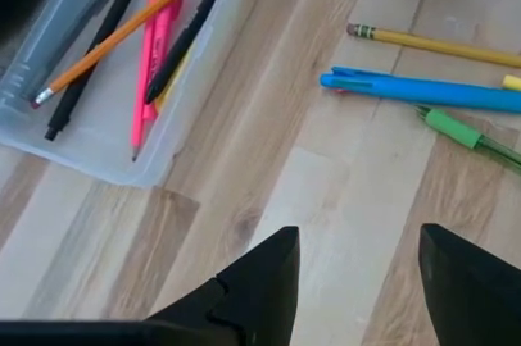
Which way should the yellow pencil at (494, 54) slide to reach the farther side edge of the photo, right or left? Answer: Left.
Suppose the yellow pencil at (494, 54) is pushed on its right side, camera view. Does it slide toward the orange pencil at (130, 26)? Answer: Yes.
